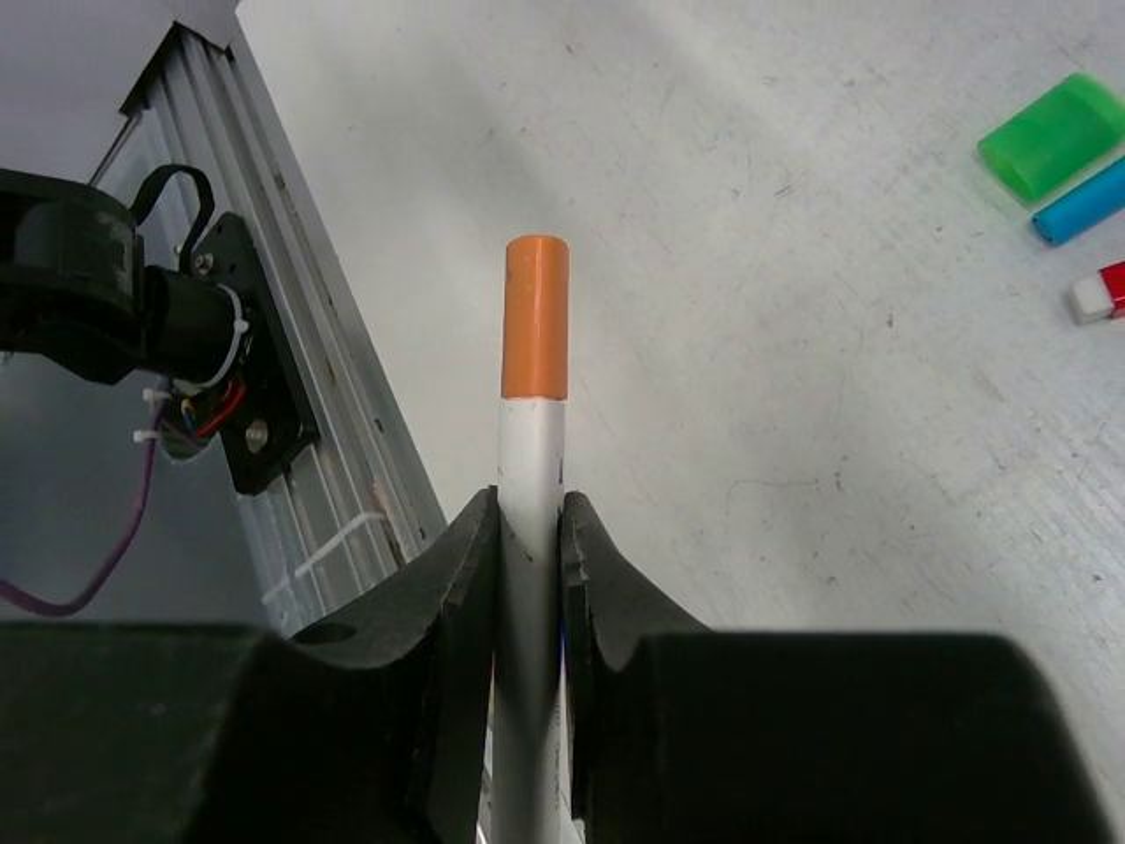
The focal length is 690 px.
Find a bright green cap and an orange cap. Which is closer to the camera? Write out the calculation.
Bright green cap: at (1076, 122), depth ~ 20.3 cm
Orange cap: at (533, 373), depth ~ 12.6 cm
Comparison: 12.6 < 20.3
Answer: orange cap
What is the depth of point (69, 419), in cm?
57.1
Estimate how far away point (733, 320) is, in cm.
26.5
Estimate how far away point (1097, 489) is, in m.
0.195
